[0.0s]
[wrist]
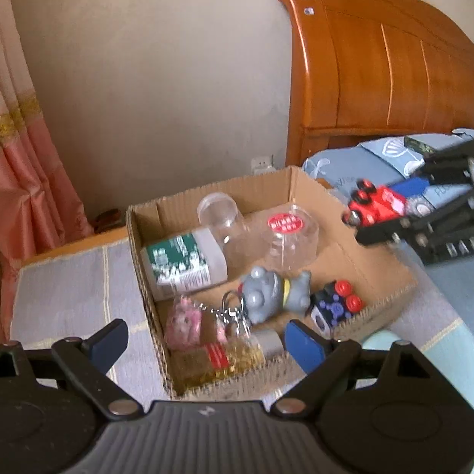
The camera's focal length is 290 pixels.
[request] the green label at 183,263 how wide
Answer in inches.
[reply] 2.2 inches
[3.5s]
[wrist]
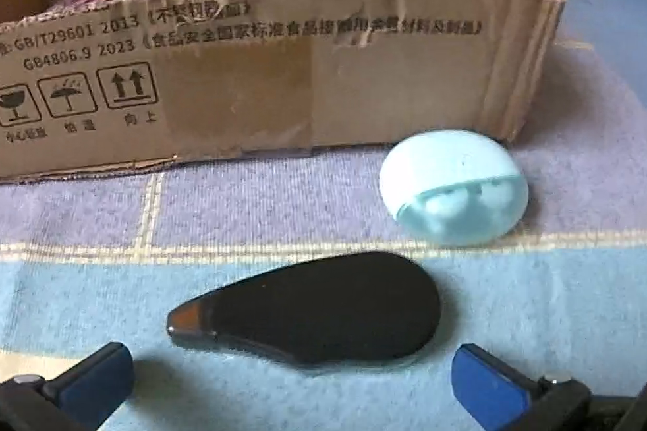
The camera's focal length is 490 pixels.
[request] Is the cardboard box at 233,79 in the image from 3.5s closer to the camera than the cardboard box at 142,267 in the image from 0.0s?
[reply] yes
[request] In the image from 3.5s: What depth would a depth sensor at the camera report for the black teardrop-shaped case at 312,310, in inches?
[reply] 6.0 inches
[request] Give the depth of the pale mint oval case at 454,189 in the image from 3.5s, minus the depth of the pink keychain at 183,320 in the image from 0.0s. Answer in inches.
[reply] -3.7 inches
